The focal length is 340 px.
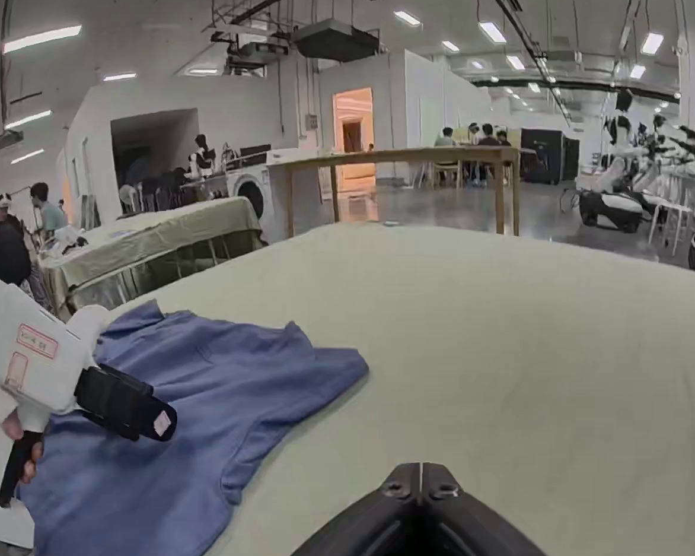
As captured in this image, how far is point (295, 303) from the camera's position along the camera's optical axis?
609 mm

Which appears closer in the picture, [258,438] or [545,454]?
[545,454]

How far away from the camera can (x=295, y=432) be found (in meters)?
0.29

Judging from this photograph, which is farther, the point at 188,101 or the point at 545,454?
the point at 188,101

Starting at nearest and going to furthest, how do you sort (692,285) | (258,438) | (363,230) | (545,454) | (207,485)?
(545,454) < (207,485) < (258,438) < (692,285) < (363,230)

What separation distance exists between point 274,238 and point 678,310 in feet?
8.53

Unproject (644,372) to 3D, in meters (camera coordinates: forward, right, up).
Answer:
(0.272, 0.341, -0.102)

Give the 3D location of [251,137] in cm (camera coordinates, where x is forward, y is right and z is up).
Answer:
(714.5, -225.5, 313.6)

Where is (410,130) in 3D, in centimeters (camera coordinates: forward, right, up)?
(662.2, 118.6, 312.6)

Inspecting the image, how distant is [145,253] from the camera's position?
1.47 meters

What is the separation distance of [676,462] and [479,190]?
6.57 meters

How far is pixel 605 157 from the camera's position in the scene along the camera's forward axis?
9.039 ft

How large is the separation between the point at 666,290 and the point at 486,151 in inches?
49.87

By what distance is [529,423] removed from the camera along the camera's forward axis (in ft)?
0.83

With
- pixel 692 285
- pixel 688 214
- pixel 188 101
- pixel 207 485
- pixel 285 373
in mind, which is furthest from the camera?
pixel 188 101

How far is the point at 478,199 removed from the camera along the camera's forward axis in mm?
5173

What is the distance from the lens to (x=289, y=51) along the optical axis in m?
6.63

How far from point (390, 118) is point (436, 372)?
7.28m

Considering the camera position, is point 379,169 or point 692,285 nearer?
point 692,285

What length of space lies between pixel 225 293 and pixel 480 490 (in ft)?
2.14

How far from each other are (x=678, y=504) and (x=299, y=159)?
254.4 cm

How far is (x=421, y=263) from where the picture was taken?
2.409 feet

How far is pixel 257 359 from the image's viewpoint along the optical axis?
1.391 feet
